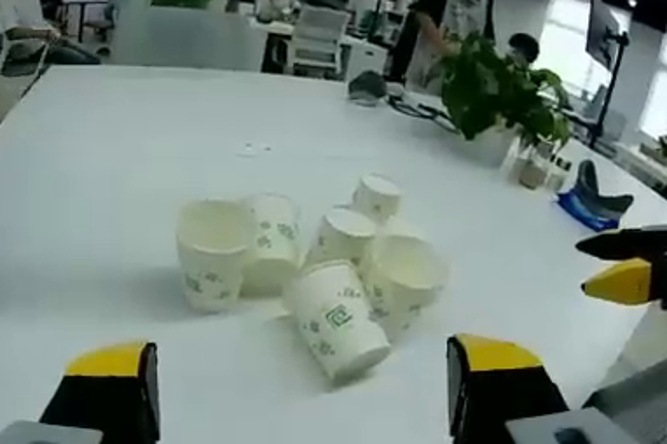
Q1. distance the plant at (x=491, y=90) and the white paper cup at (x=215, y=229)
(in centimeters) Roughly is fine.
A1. 71 centimeters

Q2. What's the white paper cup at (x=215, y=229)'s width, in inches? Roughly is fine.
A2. 2 inches

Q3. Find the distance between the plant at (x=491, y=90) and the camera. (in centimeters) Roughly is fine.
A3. 74 centimeters

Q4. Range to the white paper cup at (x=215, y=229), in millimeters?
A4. 305 millimeters

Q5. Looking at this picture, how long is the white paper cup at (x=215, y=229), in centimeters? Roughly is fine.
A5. 10 centimeters

